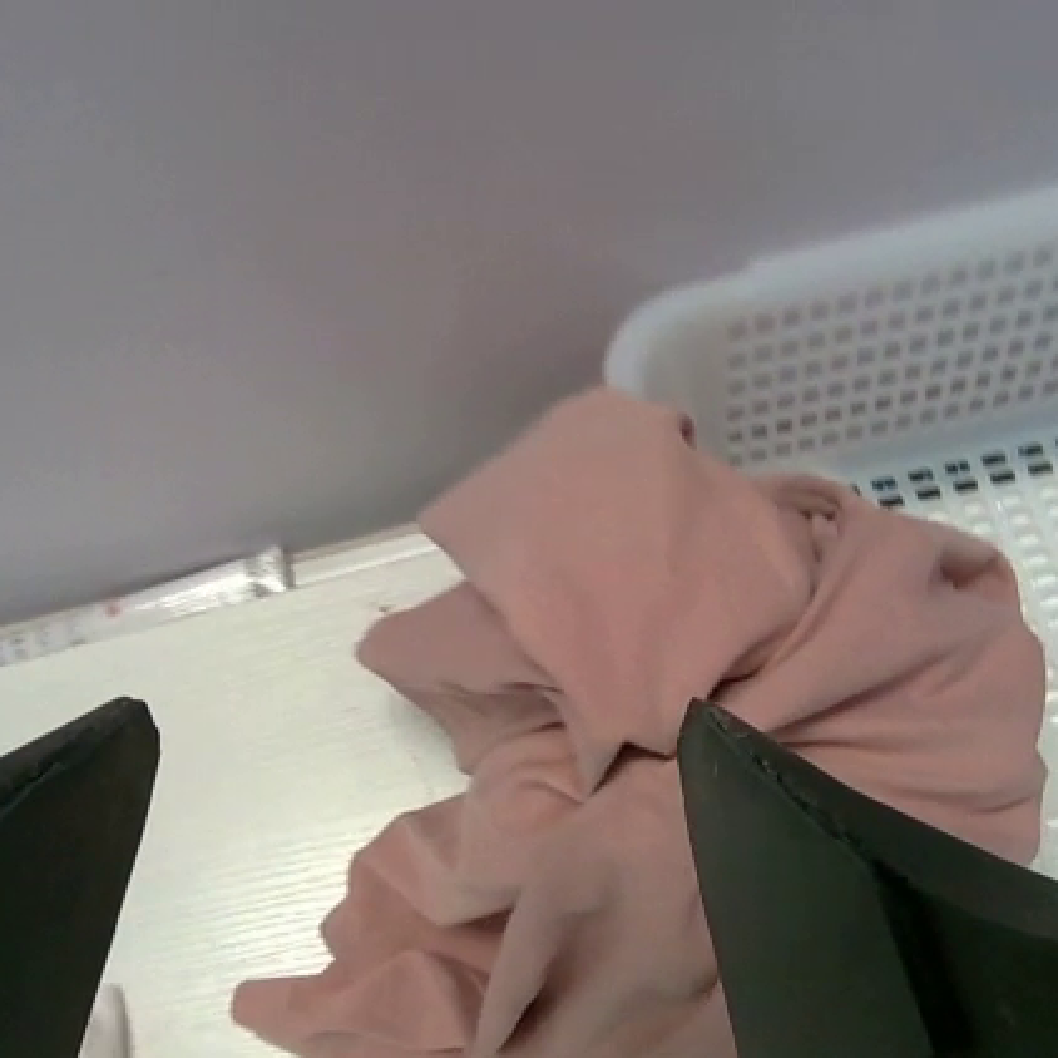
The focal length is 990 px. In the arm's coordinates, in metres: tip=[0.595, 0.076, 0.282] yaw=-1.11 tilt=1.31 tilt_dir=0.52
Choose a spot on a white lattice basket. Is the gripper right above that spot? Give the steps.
White lattice basket: pixel (1026, 369)
Going straight down, the gripper lands at: (521, 859)
Offset right in the image ~ 0.198 m
Offset up in the image ~ 0.211 m
Image right, in the arm's axes = (cos(yaw), sin(yaw)) = (cos(-1.11), sin(-1.11)) = (0.445, -0.896)
Image up, in the arm's axes = (-sin(yaw), cos(yaw)) = (0.896, 0.445)
Move = offset right * image right + offset up * image up = 0.198 * (0.445, -0.896) + 0.211 * (0.896, 0.445) = (0.277, -0.084) m
Goal = tip + move = (0.595, 0.076) + (0.277, -0.084) = (0.872, -0.008) m
Distance to move = sqrt(0.277**2 + (-0.084)**2) = 0.289 m
Lined up (within 0.02 m)? 0.289 >= 0.02, so no
